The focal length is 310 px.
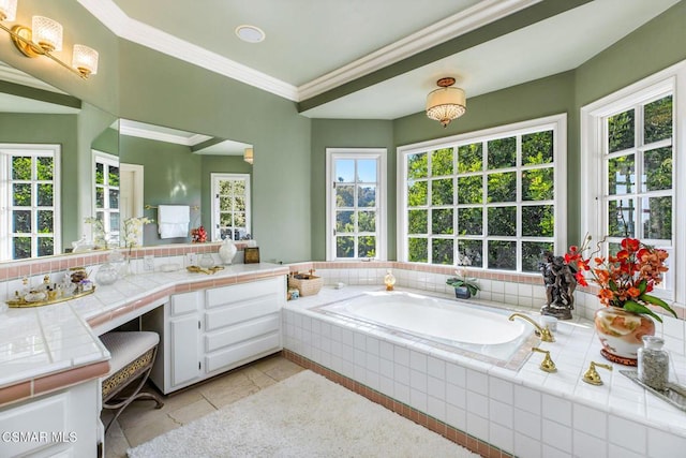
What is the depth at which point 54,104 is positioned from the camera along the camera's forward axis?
1823mm

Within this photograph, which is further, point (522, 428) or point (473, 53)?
point (473, 53)

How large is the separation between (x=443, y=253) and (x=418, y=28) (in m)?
2.15

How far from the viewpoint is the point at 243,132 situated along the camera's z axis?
120 inches

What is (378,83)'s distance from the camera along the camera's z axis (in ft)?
9.00

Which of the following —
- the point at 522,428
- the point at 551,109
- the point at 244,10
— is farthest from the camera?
the point at 551,109

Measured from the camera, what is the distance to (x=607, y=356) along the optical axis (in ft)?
5.62

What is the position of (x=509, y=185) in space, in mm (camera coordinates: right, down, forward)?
(1607, -424, 2965)

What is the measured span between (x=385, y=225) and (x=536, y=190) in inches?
61.0

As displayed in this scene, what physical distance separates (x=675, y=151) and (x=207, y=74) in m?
3.42

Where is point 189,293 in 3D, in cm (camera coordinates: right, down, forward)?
(-111, 46, 221)

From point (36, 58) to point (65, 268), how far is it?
4.02 ft

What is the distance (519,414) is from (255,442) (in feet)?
4.57

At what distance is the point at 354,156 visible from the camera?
12.0 feet

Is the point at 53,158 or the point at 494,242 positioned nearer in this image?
the point at 53,158

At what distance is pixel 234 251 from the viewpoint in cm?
285

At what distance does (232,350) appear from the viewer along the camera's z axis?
8.09 feet

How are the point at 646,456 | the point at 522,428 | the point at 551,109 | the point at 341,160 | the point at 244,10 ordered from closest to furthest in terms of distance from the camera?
the point at 646,456 < the point at 522,428 < the point at 244,10 < the point at 551,109 < the point at 341,160

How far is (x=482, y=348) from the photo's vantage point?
187cm

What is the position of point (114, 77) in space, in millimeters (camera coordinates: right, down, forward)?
(-1680, -1110, 2258)

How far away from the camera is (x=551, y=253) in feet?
8.23

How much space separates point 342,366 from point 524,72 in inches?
110

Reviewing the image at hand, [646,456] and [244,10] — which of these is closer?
[646,456]
